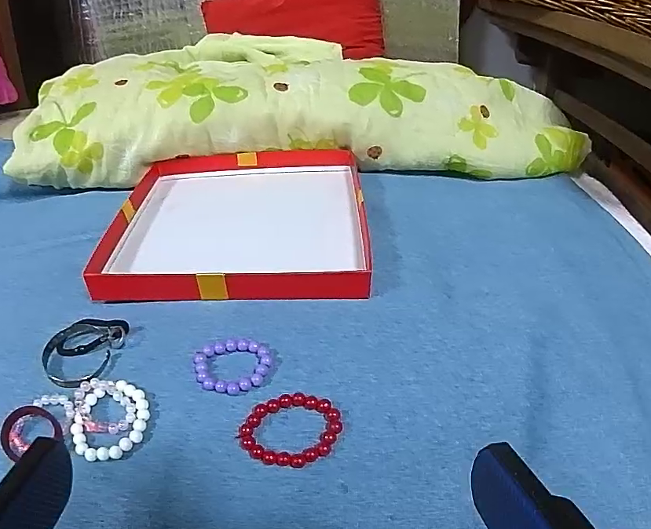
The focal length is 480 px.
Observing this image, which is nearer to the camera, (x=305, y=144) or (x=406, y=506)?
(x=406, y=506)

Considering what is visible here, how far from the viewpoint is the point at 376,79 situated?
607 millimetres

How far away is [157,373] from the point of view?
0.351 metres

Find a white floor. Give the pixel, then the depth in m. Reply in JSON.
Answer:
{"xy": [236, 225], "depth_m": 0.521}

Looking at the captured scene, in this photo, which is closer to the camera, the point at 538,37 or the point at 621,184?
the point at 538,37

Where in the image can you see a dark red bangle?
(31,431)

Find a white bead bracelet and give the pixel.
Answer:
(111, 421)

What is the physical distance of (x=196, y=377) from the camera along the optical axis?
1.142 ft

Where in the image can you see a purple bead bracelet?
(233,366)

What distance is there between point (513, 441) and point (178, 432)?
23.4 cm

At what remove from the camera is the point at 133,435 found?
296 mm

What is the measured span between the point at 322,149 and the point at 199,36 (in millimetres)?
713

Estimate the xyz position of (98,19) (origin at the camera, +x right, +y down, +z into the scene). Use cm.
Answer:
(-56.1, -65.0, 103.2)

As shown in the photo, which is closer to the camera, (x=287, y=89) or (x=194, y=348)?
(x=194, y=348)

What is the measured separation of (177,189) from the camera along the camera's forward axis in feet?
1.956

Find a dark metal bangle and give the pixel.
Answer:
[84, 350]

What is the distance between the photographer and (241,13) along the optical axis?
1009 mm

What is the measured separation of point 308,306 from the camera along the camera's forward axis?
1.363 ft

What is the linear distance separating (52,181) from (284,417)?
50.9 centimetres

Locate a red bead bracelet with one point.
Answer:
(292, 431)

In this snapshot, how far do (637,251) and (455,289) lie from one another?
0.888ft

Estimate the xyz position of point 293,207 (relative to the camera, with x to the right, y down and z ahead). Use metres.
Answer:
(-0.036, -0.065, 0.551)

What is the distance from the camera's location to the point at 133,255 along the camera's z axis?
476 mm
